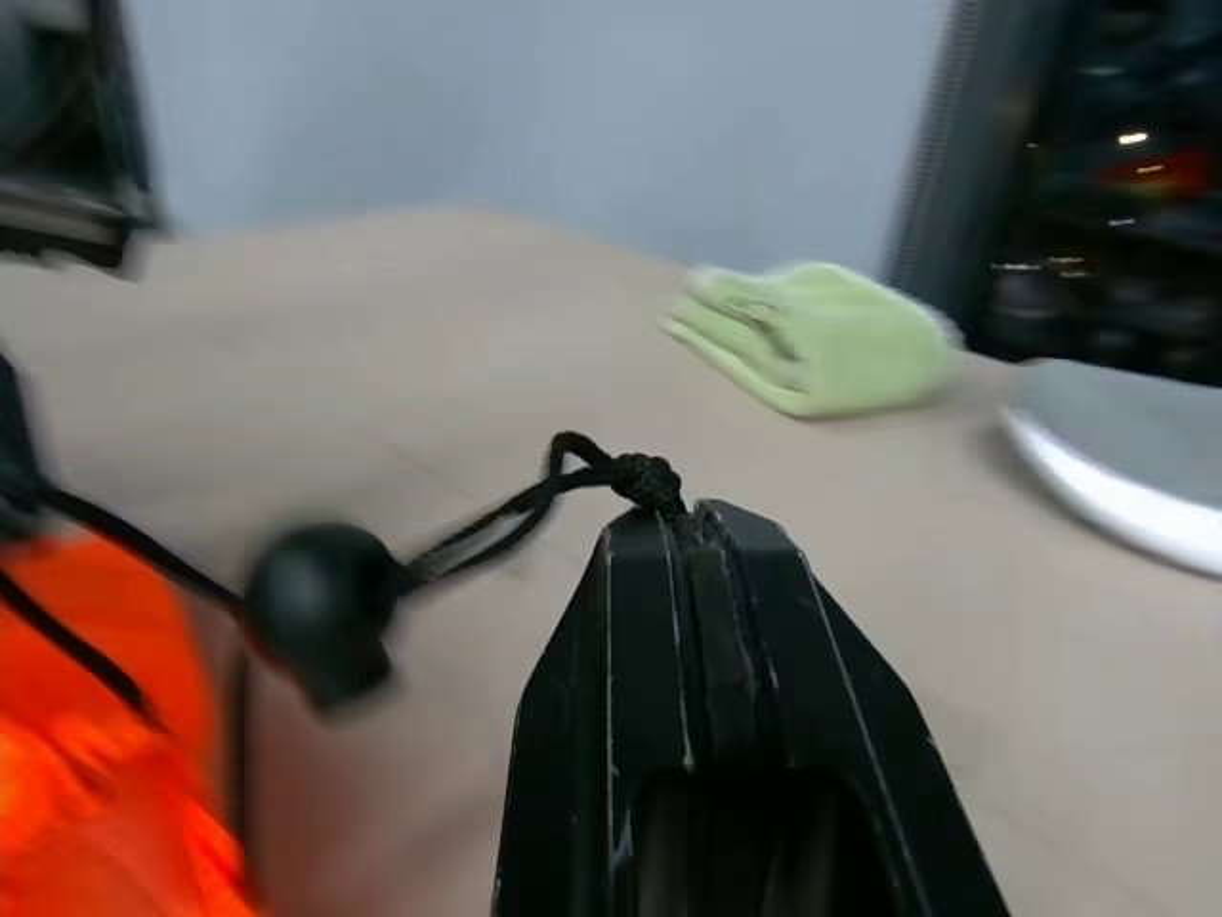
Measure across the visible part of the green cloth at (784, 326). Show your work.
Physical span ~ 16.4 cm
Edges: (690, 282), (932, 395)
Span in the image = sqrt((932 - 690)**2 + (395 - 282)**2) = 267 px
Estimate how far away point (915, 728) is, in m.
0.061
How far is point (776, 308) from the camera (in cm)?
44.0
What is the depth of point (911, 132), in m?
0.673
